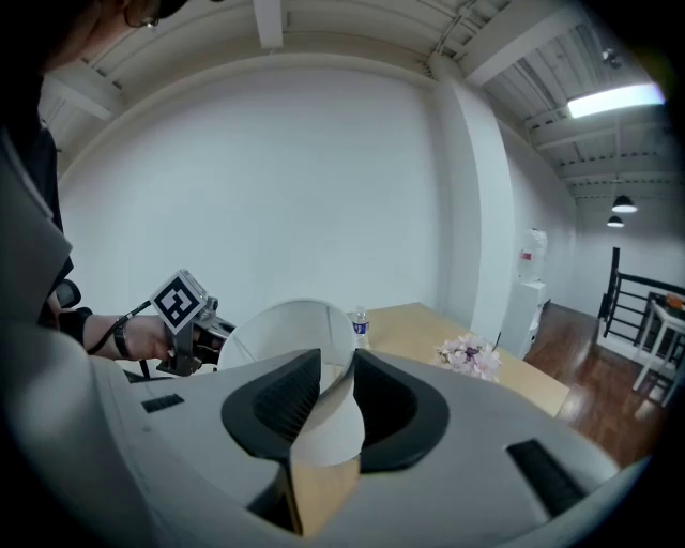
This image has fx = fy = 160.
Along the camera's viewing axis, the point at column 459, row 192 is 94.8 cm out.
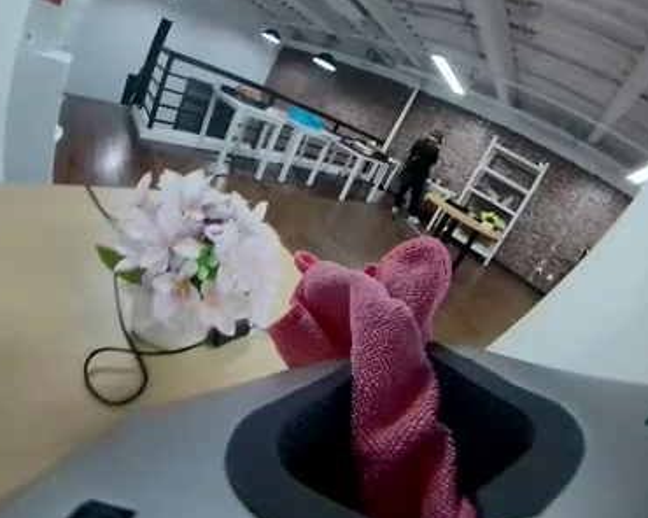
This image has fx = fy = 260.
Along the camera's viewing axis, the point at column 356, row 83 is 473.4 cm out.
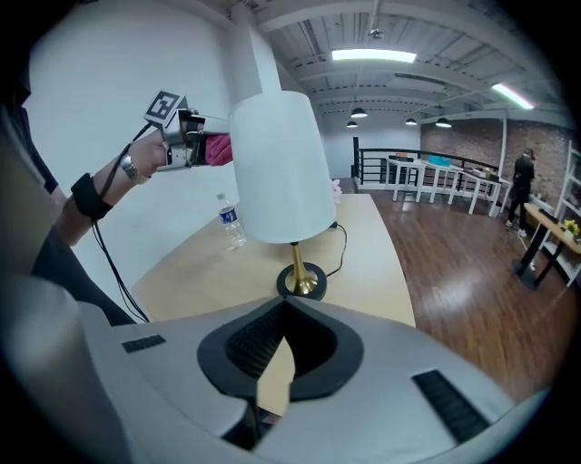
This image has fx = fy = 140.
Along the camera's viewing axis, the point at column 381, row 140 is 385.6 cm out.
